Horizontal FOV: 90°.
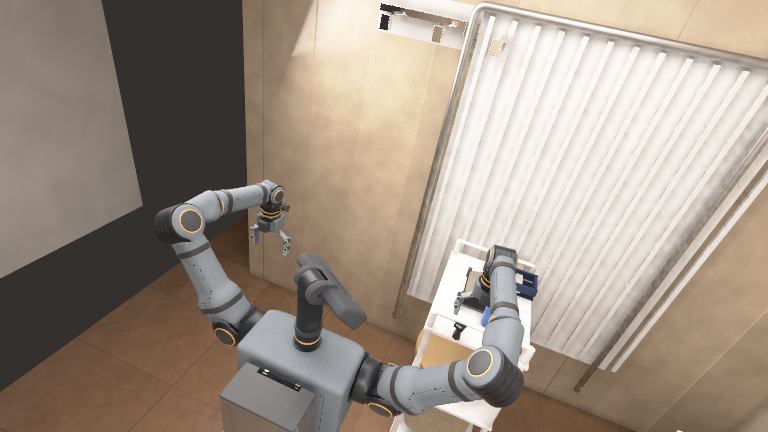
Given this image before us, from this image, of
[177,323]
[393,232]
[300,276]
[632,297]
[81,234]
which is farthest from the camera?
[81,234]

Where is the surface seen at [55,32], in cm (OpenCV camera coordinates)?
(-202.1, -112.9, 235.8)

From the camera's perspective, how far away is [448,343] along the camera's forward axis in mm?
1987

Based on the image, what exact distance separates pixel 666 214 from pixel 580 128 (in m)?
0.536

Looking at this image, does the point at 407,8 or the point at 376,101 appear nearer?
the point at 407,8

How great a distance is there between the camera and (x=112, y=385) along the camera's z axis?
206.4 cm

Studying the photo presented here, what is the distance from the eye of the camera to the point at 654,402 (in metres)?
2.216

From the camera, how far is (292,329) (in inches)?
37.07

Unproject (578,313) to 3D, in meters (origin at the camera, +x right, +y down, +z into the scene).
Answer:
(1.031, 0.517, 2.031)

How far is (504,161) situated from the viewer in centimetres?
179.1

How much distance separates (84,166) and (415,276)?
253.5 centimetres

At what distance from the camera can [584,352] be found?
2.109 meters

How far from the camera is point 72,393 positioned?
1.996 m

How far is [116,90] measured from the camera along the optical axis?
9.317 ft

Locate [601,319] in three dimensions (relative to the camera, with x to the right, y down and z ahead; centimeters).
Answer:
(113.5, 54.0, 200.0)

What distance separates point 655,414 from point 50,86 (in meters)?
4.211

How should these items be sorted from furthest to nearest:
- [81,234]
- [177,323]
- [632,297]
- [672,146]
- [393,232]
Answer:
[81,234]
[177,323]
[393,232]
[632,297]
[672,146]

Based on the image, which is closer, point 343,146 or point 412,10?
point 412,10

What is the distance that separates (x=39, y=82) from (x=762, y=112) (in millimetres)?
3657

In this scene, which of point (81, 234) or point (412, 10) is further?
point (81, 234)

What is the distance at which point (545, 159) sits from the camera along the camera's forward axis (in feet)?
5.656

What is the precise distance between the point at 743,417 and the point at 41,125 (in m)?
4.467

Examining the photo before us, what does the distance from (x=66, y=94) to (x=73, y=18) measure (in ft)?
1.569
